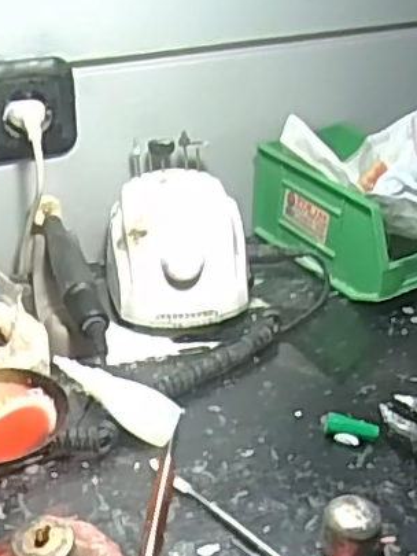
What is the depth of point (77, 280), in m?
0.59
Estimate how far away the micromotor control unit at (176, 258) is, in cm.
62.1
